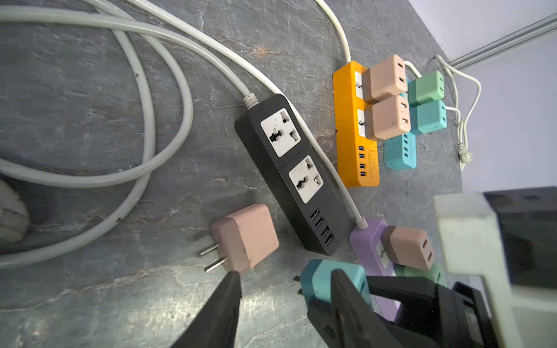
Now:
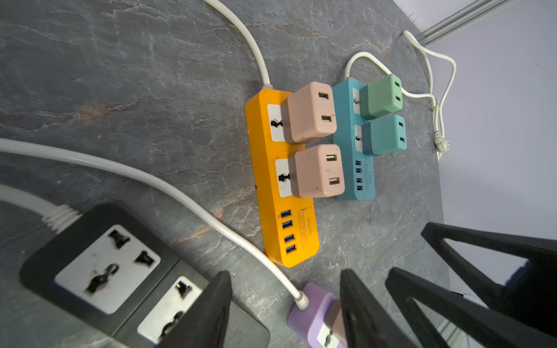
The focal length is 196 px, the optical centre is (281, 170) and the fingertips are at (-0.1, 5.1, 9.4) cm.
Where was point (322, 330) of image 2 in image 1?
[379, 244]
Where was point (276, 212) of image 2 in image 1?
[356, 144]
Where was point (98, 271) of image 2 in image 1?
[276, 130]
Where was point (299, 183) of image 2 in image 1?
[374, 125]
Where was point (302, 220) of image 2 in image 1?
[370, 157]
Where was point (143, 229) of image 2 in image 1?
[294, 118]
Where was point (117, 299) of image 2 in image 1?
[282, 150]
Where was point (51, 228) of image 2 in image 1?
[246, 104]
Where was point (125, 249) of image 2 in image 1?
[286, 124]
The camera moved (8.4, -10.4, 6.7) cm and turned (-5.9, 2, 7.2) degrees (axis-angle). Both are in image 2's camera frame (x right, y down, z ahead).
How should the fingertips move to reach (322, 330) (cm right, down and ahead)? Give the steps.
Same point in image 1: (379, 244)
Lens distortion: small
With the camera's turn undone = (379, 244) rotated by (5.9, -2, -7.2) degrees = (375, 209)
Shift in y = 209 − 330 = -121 px
Pixels from centre = 209 − 170 = 39 px
Depth = (focal length × move down − pixels from centre × move ahead) ÷ shift = (196 × (-10.4) − 39 × 6.7) ÷ (-121) = (-2038.4 − 261.3) ÷ (-121) = -2299.7 ÷ (-121) = 19.0 cm
Right of the camera ≈ 4.0 cm
Down from the camera ≈ 14.5 cm
From the fingertips = (right, down, depth) − fingertips = (4.0, 14.5, 19.0) − (-0.1, 5.1, 9.4) = (4.1, 9.4, 9.6) cm
Is that point where the fingertips would close? no
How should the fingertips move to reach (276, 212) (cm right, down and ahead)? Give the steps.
Same point in image 1: (356, 144)
Lens distortion: small
With the camera's turn undone = (356, 144) rotated by (5.9, -2, -7.2) degrees = (345, 115)
Shift in y = 115 − 212 = -97 px
Pixels from centre = 115 − 170 = -55 px
Depth = (focal length × move down − pixels from centre × move ahead) ÷ shift = (196 × (-10.4) − (-55) × 6.7) ÷ (-97) = (-2038.4 − (-368.5)) ÷ (-97) = -1669.9 ÷ (-97) = 17.2 cm
Right of the camera ≈ -0.5 cm
Down from the camera ≈ 3.4 cm
From the fingertips = (right, down, depth) − fingertips = (-0.5, 3.4, 17.2) − (-0.1, 5.1, 9.4) = (-0.4, -1.7, 7.8) cm
Is that point where the fingertips would close? no
